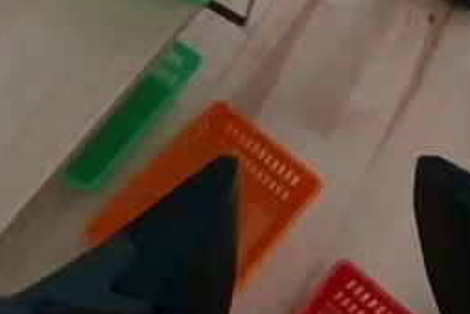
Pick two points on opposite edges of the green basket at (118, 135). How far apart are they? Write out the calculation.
Actual size ≈ 15.1 cm
Edge pixels: (73, 188), (192, 51)
Size in pixels = √((192 − 73)² + (188 − 51)²) = 181 px
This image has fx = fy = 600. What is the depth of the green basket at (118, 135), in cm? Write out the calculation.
Distance from the camera = focal length × actual size / size in pixels = 600 × 15.1 / 181 = 50.1 cm
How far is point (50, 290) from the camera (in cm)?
6.0
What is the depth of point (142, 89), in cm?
51.6
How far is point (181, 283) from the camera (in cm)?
6.5
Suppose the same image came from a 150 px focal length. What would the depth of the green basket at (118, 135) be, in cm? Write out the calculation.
Distance from the camera = focal length × actual size / size in pixels = 150 × 15.1 / 181 = 12.5 cm
